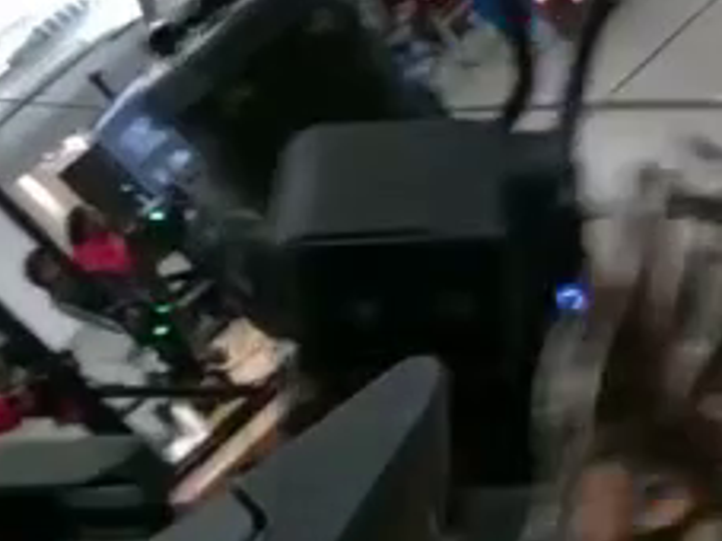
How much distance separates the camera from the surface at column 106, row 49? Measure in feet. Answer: 16.1 feet
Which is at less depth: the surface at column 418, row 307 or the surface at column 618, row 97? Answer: The surface at column 418, row 307
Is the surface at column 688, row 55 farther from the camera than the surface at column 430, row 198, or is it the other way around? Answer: The surface at column 688, row 55
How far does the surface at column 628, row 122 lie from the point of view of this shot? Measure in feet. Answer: 15.6 feet
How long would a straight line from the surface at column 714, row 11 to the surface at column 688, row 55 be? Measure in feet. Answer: 1.3 feet
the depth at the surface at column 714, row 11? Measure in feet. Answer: 16.9 feet
